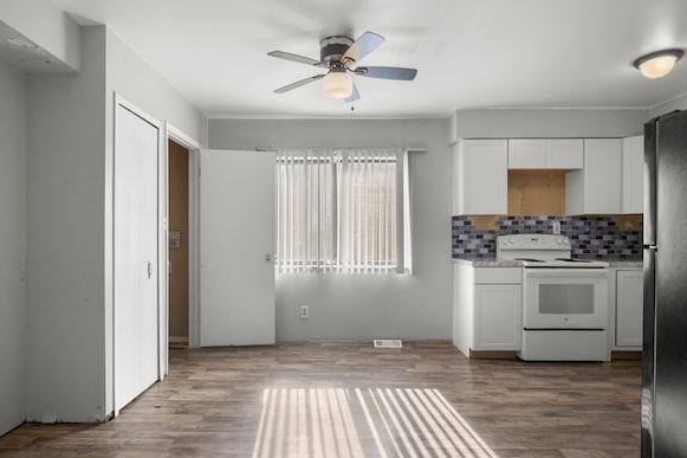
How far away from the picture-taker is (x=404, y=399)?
3275 mm

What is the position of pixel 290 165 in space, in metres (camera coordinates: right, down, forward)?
(-0.57, -0.68, 4.99)

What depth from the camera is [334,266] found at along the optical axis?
4.98 m

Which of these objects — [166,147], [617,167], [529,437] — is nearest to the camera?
[529,437]

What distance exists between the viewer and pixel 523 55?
3.34 meters

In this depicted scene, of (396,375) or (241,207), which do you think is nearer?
(396,375)

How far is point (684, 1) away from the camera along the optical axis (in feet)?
8.44

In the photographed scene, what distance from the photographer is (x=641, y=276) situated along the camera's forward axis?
4.44 meters

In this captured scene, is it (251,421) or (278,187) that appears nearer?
(251,421)

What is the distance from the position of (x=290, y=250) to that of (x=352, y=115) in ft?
5.15

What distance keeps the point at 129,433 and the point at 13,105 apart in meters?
2.00

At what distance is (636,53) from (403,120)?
226 cm

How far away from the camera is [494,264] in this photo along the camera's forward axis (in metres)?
4.38

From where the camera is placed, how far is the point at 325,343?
4946mm

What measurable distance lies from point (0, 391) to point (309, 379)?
6.65ft

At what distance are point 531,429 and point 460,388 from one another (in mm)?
773

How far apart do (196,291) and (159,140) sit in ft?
5.55

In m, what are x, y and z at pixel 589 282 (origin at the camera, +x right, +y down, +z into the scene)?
(2.25, 0.49, 4.34)

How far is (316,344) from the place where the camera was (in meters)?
4.90

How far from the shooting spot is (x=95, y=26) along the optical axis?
2810 mm

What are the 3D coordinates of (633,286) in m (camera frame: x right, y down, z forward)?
(2.72, 0.55, 4.47)

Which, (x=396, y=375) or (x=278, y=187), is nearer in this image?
(x=396, y=375)

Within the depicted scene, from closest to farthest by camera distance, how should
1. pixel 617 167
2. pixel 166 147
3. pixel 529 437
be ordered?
pixel 529 437
pixel 166 147
pixel 617 167
